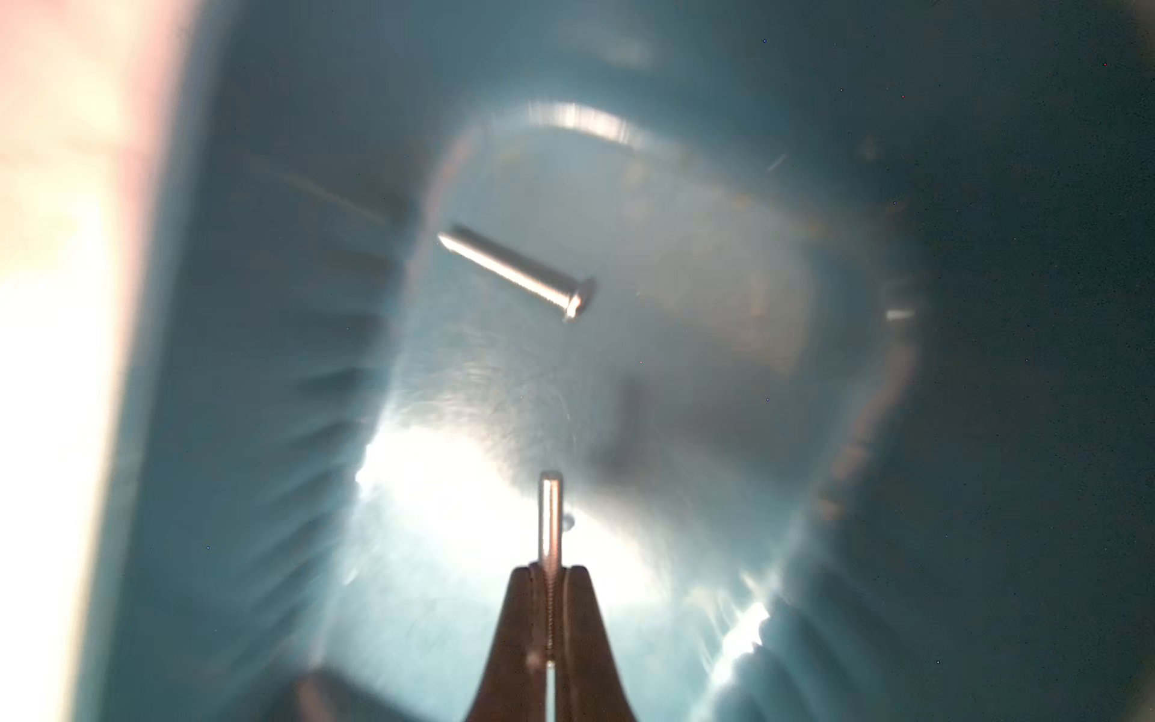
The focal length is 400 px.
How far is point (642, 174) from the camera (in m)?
0.11
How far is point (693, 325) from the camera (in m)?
0.12
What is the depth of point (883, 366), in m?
0.12
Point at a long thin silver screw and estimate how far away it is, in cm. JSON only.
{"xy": [539, 279], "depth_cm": 11.9}
